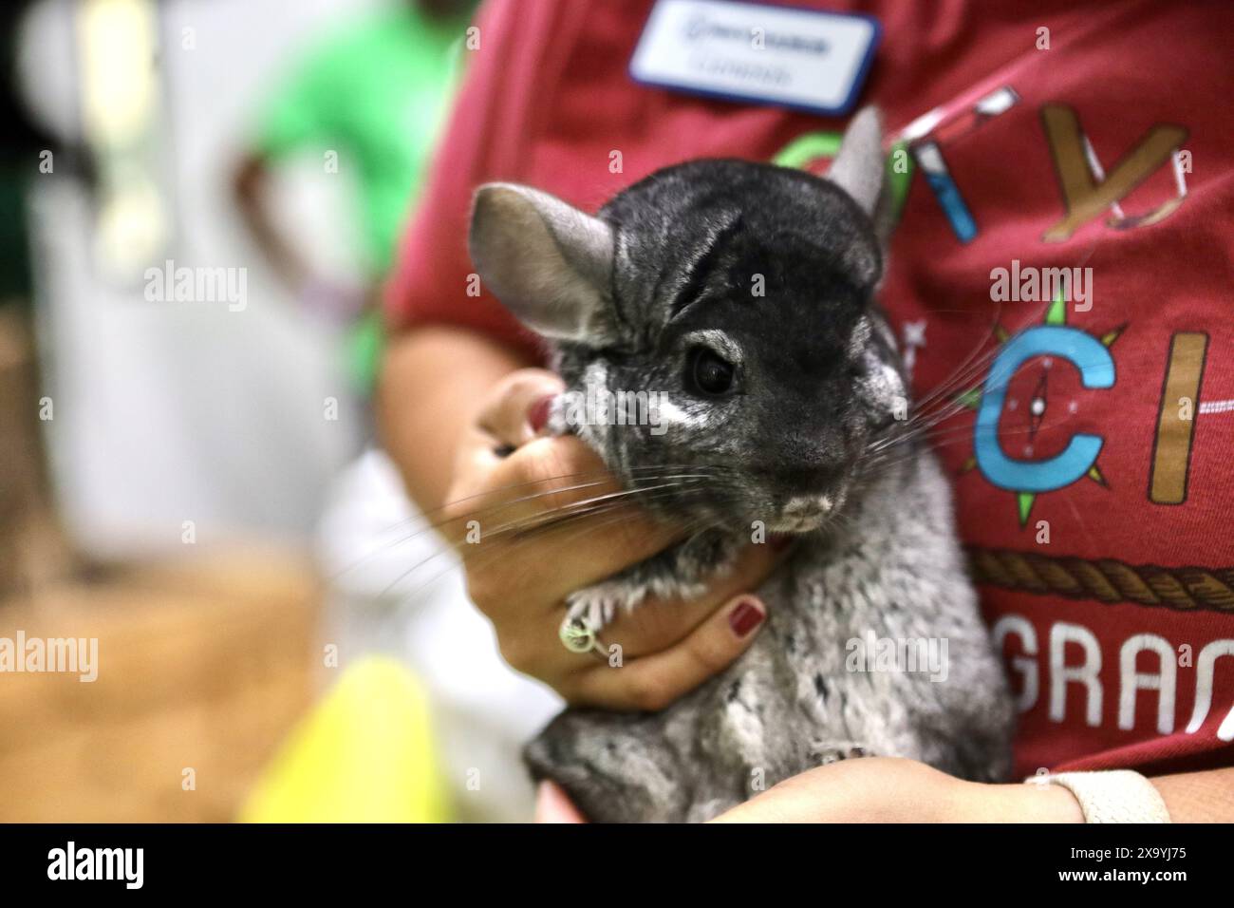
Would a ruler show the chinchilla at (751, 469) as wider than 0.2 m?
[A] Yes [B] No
[B]
